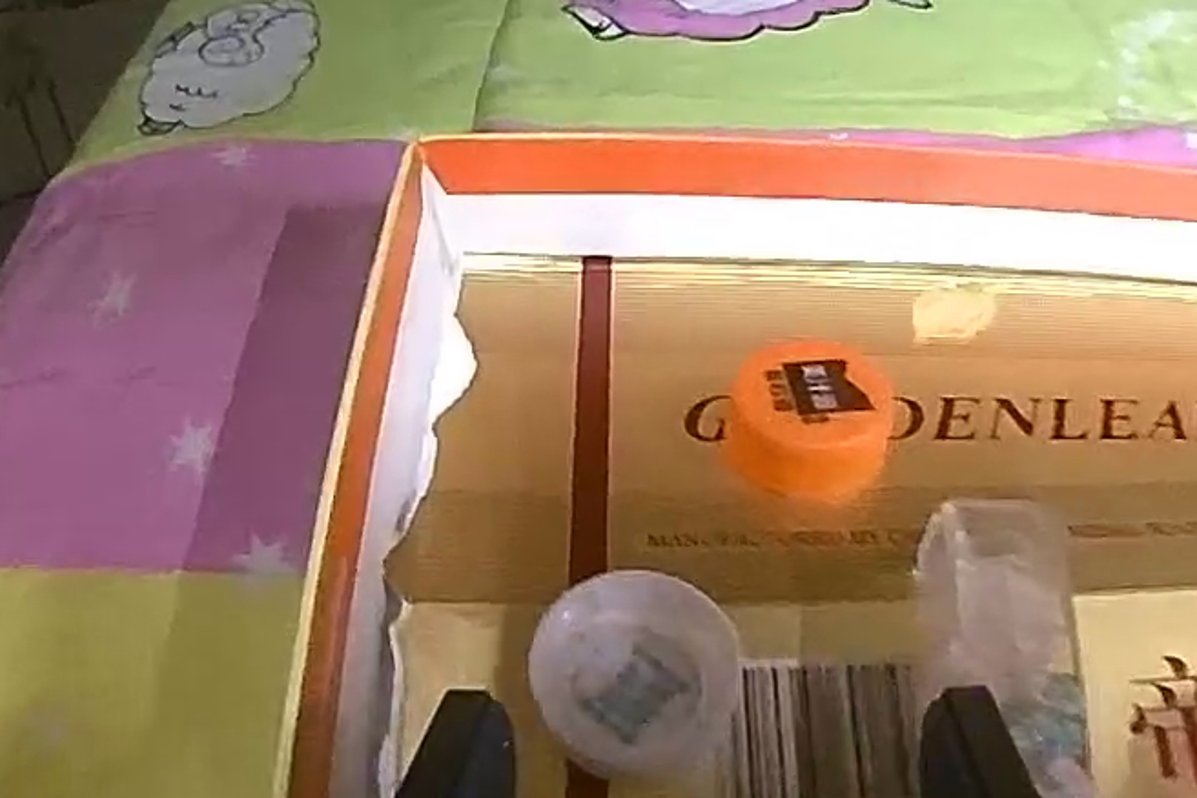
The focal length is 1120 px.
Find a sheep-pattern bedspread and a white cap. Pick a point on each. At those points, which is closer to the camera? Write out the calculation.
Sheep-pattern bedspread: pixel (740, 31), depth ≈ 31.0 cm
White cap: pixel (634, 678), depth ≈ 16.0 cm
Compare the depths: 16.0 < 31.0
Answer: white cap
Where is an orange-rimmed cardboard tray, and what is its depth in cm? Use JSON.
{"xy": [977, 168], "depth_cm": 22.3}
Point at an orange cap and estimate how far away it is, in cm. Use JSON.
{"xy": [808, 396], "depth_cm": 19.8}
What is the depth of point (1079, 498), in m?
0.202
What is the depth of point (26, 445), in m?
0.191
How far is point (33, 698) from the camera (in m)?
0.158
